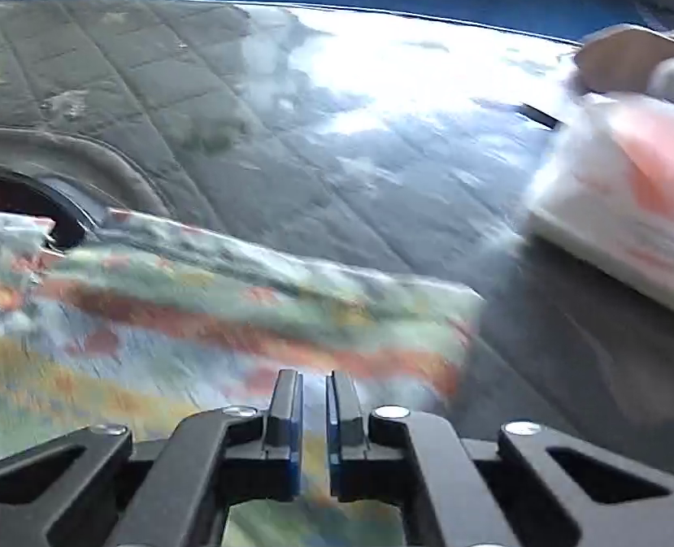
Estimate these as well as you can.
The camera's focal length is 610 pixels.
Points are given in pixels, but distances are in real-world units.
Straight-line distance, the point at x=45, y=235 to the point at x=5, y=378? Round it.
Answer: ~8 centimeters
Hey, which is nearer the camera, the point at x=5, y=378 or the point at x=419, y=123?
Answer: the point at x=5, y=378
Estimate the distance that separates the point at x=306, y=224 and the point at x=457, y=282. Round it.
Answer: ~7 centimeters
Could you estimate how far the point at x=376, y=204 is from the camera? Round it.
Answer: ~27 centimeters
